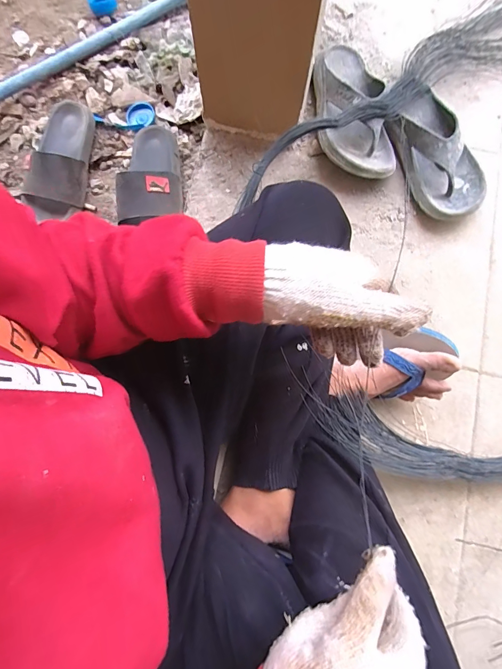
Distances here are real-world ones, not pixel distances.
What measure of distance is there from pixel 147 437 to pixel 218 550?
138mm

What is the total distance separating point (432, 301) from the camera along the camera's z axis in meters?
0.575

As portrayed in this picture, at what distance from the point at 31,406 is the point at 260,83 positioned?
76.3cm

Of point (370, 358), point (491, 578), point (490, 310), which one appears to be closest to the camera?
point (370, 358)

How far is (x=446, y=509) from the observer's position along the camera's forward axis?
50.3 centimetres

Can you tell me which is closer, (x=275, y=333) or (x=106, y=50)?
(x=275, y=333)

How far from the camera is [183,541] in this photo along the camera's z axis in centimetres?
33.8

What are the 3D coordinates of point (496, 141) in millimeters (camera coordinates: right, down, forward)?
(443, -347, 647)

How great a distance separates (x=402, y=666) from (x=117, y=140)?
0.837 m

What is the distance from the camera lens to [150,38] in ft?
2.456

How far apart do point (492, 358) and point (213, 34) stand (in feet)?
2.245

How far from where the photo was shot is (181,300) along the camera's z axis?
0.243 metres

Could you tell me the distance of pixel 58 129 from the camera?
2.212ft

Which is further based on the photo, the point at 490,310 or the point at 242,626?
the point at 490,310

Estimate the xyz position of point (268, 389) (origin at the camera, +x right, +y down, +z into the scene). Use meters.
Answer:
(0.021, 0.063, 0.417)

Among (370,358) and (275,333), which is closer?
(370,358)

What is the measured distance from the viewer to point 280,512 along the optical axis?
0.428 meters

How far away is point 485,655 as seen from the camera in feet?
1.500

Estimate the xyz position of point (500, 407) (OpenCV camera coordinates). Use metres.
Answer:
(0.372, 0.109, 0.538)

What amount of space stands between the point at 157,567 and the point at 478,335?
1.791 ft

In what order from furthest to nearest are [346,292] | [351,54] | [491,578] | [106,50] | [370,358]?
[106,50], [351,54], [491,578], [370,358], [346,292]

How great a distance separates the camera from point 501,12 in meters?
0.685

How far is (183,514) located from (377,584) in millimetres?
180
